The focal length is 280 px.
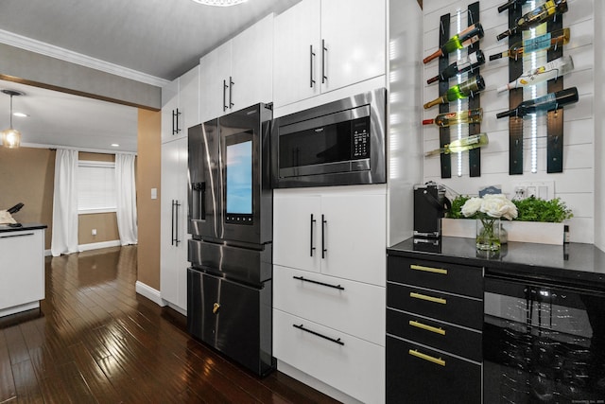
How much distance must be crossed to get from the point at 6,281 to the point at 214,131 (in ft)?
10.1

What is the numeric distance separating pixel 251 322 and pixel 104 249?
7.35 meters

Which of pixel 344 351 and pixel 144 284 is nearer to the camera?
pixel 344 351

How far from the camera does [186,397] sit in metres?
1.82

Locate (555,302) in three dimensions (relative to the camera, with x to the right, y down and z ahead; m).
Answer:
(0.96, 0.38, 1.05)

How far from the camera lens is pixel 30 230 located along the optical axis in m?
3.33

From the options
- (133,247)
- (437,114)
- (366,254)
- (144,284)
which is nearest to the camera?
(366,254)

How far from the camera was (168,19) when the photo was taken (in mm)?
2203

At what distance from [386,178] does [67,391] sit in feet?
8.23

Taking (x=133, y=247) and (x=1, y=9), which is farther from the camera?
(x=133, y=247)

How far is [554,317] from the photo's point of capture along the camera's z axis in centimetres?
105

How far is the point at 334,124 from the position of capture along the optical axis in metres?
1.69

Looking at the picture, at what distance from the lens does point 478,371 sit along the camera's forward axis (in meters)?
1.20

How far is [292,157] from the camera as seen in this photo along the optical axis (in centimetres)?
190

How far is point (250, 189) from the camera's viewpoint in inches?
82.0

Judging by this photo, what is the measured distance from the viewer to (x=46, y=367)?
2.15 m

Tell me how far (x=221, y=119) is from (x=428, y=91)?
5.31 ft

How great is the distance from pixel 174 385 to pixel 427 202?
6.95ft

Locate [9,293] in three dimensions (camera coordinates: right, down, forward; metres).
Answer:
(-3.32, 1.04, 3.16)

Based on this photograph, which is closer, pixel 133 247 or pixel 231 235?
pixel 231 235

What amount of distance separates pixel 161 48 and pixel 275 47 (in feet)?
4.48

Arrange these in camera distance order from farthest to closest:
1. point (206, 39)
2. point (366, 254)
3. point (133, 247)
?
point (133, 247)
point (206, 39)
point (366, 254)

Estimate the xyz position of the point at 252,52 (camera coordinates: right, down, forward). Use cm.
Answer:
(-39, -116, 216)
